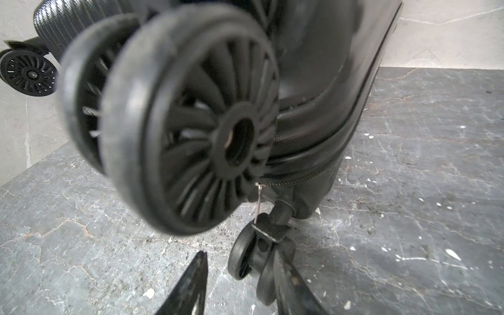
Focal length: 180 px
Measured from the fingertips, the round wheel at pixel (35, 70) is three hundred twenty-seven millimetres away.
